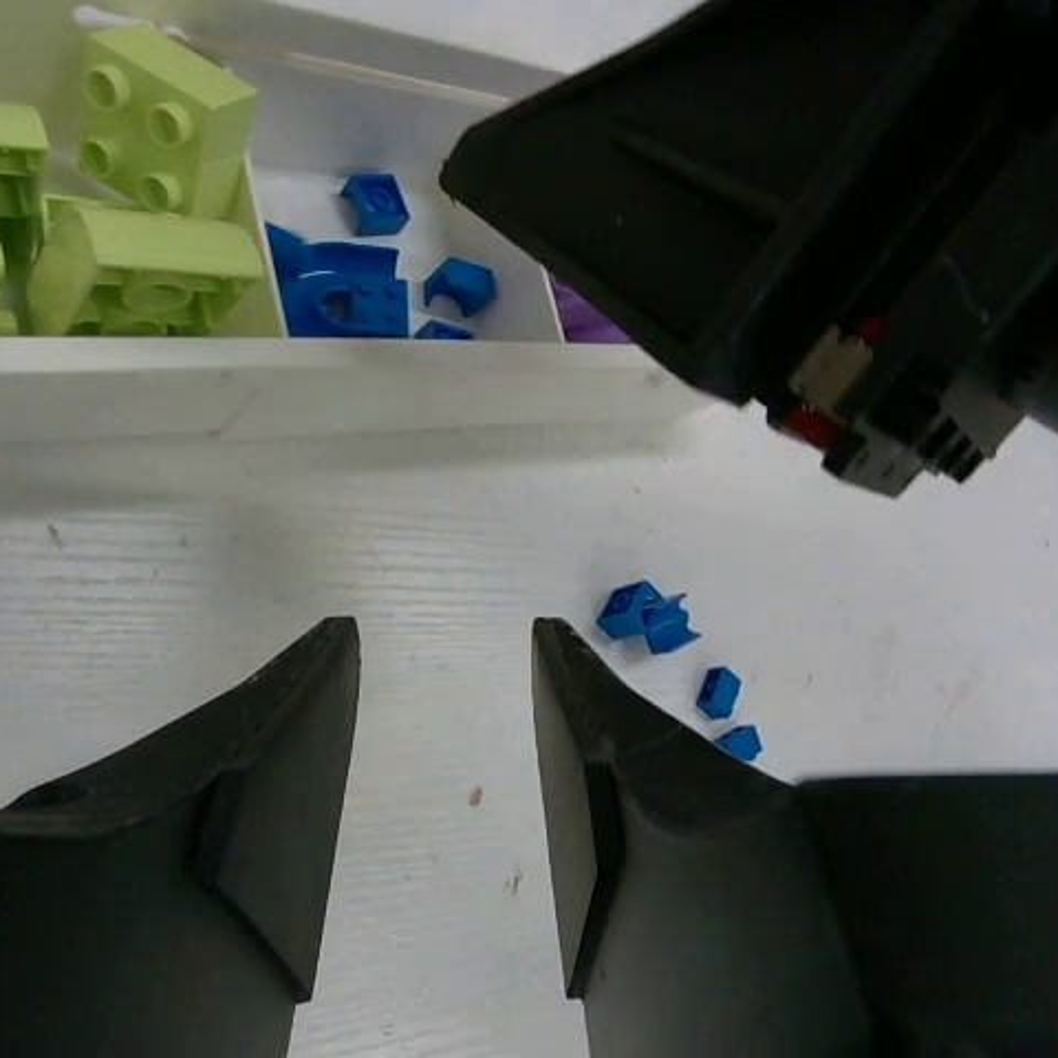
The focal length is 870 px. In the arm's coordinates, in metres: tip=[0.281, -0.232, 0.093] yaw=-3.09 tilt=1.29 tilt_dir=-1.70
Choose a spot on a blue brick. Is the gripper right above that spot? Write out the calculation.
Blue brick: pixel (375, 192)
Spot straight below the gripper: (283, 705)
Error right in the picture ≈ 0.010 m
Error up in the picture ≈ 0.153 m
Picture right, in the arm's axes = (cos(yaw), sin(yaw)) = (cos(-3.09), sin(-3.09)) = (-0.999, -0.052)
Picture up, in the arm's axes = (-sin(yaw), cos(yaw)) = (0.052, -0.999)
Move = error right × picture right + error up × picture up = 0.010 × (-0.999, -0.052) + 0.153 × (0.052, -0.999) = (-0.002, -0.153) m
Target = tip + move = (0.281, -0.232) + (-0.002, -0.153) = (0.279, -0.385) m
Length of the move = √((-0.002)² + (-0.153)²) = 0.153 m
Lined up (within 0.02 m)? 0.153 ≥ 0.02, so no
